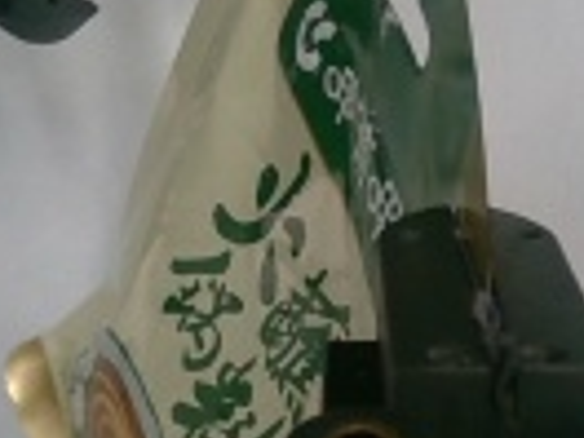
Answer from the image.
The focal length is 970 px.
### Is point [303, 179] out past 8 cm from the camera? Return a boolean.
true

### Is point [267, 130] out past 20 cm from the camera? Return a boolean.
false

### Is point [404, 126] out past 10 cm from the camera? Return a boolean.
true

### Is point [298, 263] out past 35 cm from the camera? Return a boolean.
false

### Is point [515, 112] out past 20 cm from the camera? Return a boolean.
true

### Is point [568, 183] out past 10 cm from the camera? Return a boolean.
true

